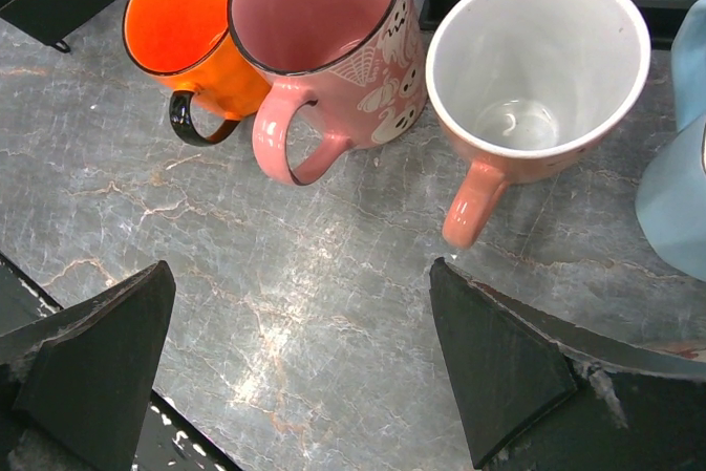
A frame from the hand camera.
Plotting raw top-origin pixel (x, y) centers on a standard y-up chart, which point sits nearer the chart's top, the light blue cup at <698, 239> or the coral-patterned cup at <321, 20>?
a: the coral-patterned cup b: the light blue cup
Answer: b: the light blue cup
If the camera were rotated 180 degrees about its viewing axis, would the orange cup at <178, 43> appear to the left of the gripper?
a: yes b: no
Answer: b: no
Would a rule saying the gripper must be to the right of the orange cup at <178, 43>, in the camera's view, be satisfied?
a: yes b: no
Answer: a: yes
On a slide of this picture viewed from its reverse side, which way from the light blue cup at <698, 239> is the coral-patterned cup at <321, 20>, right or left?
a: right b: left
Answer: a: right
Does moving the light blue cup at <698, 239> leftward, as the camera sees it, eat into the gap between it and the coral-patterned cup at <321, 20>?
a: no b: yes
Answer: b: yes
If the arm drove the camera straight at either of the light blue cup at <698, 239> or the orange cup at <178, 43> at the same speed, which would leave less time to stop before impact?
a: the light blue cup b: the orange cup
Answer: a: the light blue cup
